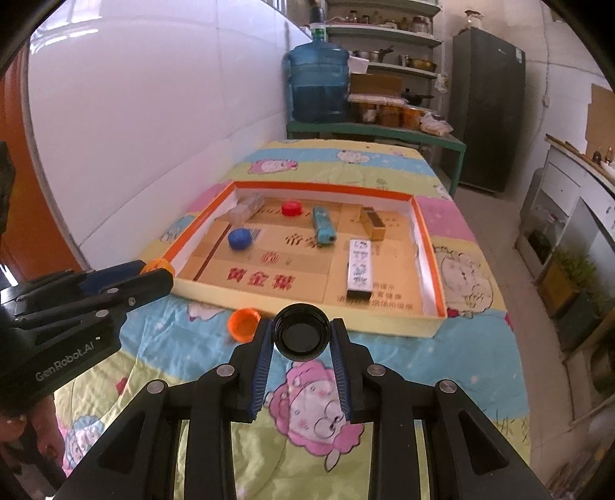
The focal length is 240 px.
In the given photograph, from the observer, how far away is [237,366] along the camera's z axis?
0.254ft

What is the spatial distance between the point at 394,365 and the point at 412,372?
0.017 m

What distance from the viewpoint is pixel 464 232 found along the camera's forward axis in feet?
1.038

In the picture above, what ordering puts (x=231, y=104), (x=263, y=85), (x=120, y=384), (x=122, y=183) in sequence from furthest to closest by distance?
(x=263, y=85), (x=231, y=104), (x=122, y=183), (x=120, y=384)

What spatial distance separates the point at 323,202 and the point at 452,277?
22.7 centimetres

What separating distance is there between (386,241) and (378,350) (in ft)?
0.501

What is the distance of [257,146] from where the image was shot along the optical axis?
68.3 cm

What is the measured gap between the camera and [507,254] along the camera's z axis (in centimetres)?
104.0

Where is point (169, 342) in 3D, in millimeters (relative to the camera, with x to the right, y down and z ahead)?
(-133, 78, 200)

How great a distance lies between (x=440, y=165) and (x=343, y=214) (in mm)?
2261

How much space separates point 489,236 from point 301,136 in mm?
1283

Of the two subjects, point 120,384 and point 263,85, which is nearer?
point 120,384

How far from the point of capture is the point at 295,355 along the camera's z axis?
4.60 inches

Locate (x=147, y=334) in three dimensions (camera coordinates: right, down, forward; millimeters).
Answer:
(-165, 75, 205)

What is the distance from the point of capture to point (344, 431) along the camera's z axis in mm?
142

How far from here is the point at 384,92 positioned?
85.6 cm

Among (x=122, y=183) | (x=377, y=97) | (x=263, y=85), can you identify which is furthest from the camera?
(x=377, y=97)

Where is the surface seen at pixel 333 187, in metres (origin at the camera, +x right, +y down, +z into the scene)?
(0.047, -0.119, 0.358)

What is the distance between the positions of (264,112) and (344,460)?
0.878 metres

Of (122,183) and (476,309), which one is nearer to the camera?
(476,309)

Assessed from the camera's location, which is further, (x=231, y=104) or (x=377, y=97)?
(x=377, y=97)

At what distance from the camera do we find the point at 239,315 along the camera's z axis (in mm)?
213

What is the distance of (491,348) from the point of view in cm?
17.4
